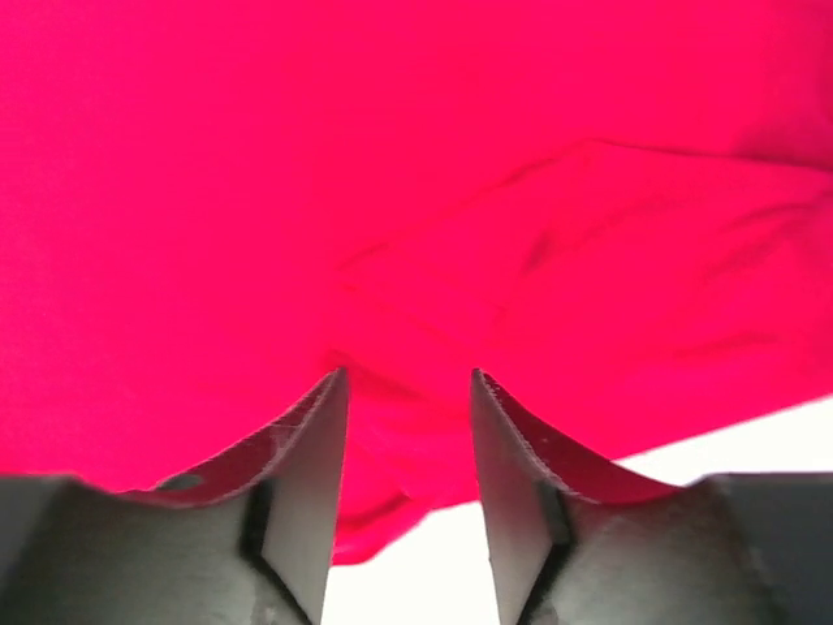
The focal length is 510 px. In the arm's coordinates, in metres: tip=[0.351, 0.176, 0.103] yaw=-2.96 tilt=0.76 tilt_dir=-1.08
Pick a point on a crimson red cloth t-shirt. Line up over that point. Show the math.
Crimson red cloth t-shirt: at (568, 198)
Going straight down, the gripper lands at: (463, 331)
Gap right in the image ≈ 0.044 m
Gap up in the image ≈ 0.058 m
Image right, in the arm's axes = (cos(yaw), sin(yaw)) = (cos(-2.96), sin(-2.96)) = (-0.984, -0.181)
Image up, in the arm's axes = (-sin(yaw), cos(yaw)) = (0.181, -0.984)
Move = gap right × image right + gap up × image up = 0.044 × (-0.984, -0.181) + 0.058 × (0.181, -0.984) = (-0.033, -0.065) m
New position = tip + move = (0.351, 0.176) + (-0.033, -0.065) = (0.318, 0.111) m
Length of the move = √((-0.033)² + (-0.065)²) = 0.073 m
Lined up to begin with (within 0.02 m)? 0.073 ≥ 0.02, so no
